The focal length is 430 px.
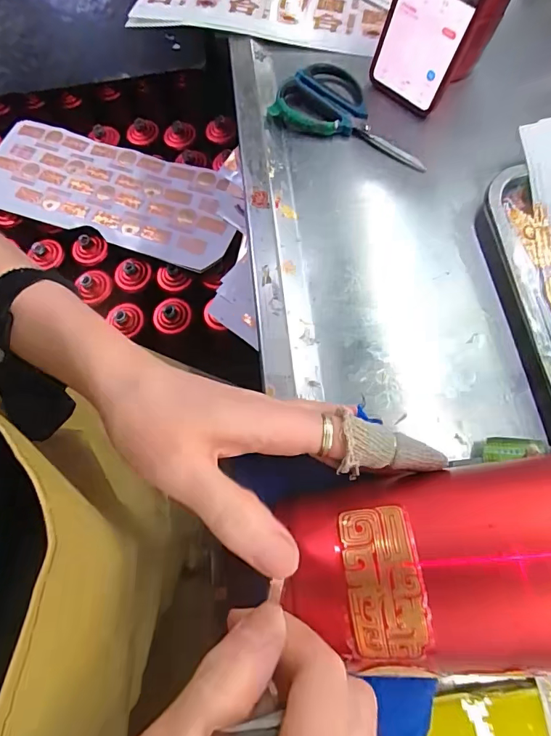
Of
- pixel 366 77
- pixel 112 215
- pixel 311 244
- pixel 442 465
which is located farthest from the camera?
pixel 112 215

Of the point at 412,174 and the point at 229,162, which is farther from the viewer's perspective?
the point at 229,162

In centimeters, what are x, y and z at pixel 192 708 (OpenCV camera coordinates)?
(-2.6, 10.7, 14.6)

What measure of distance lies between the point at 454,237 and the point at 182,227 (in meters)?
0.611

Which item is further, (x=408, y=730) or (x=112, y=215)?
(x=112, y=215)

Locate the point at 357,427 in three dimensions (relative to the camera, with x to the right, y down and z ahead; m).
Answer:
(0.039, 0.027, 0.207)

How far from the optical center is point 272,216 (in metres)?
0.377

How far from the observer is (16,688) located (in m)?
0.135

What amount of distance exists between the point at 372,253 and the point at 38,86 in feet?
3.492

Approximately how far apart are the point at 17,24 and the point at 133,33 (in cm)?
29.3

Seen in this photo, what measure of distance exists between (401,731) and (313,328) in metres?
0.248

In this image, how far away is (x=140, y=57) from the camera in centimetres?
109.8

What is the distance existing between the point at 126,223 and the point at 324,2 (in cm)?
54.7

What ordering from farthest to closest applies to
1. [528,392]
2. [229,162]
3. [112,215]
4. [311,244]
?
[112,215] > [229,162] > [311,244] > [528,392]

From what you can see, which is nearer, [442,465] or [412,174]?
[442,465]

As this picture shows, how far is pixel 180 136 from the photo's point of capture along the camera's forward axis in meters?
0.961

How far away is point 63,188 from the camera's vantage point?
2.907 ft

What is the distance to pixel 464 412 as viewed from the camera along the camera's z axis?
1.070 feet

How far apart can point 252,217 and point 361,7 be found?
1.091ft

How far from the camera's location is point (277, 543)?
174 millimetres

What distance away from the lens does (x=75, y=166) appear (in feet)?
2.950

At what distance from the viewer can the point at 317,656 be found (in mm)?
166

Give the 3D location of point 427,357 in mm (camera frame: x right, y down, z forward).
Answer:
(119, -10, 337)
